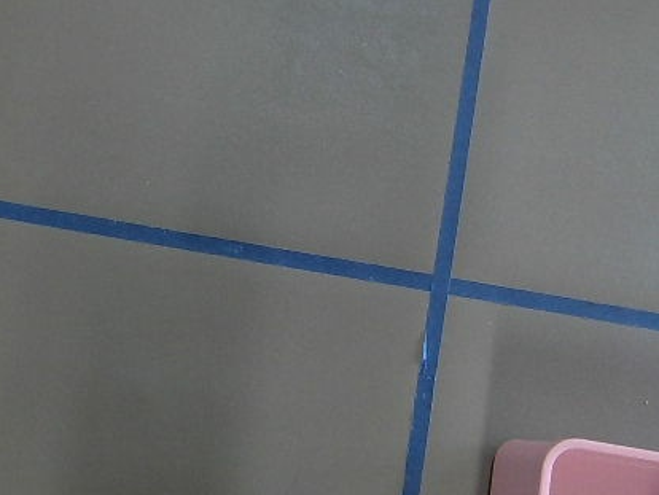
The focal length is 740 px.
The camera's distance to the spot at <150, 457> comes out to 39.7cm.
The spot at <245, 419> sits 40.4cm from the camera.
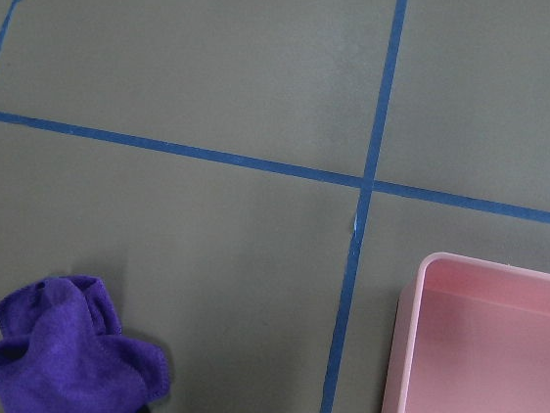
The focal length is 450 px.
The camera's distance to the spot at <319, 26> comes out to 45.0cm.
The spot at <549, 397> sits 34.7cm from the camera.
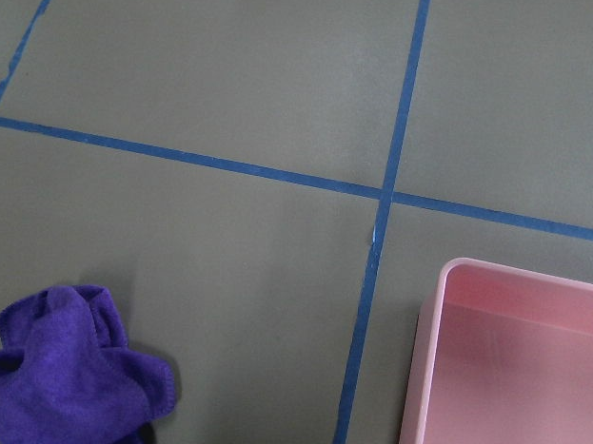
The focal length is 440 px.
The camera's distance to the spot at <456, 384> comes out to 33.0cm.
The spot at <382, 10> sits 43.9cm from the camera.
